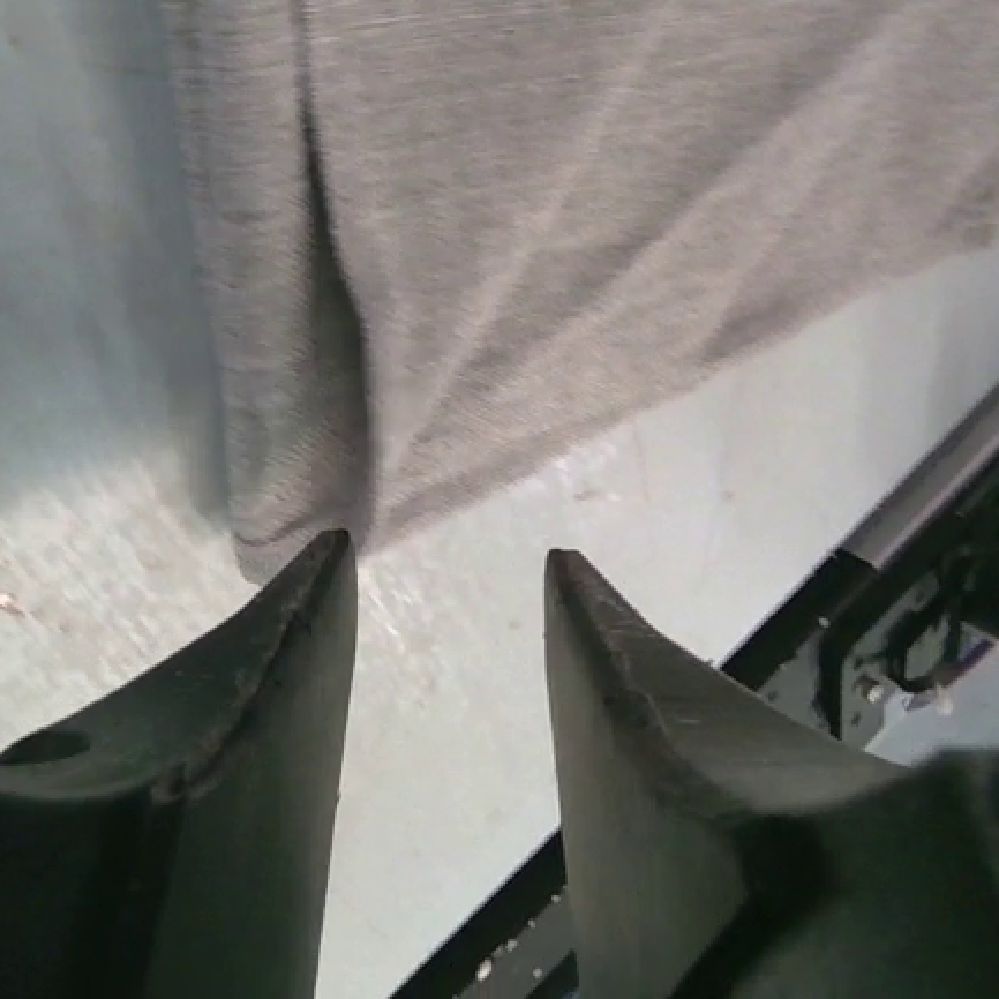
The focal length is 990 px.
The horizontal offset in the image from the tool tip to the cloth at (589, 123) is 0.027 m to the right.
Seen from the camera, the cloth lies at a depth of 0.185 m.
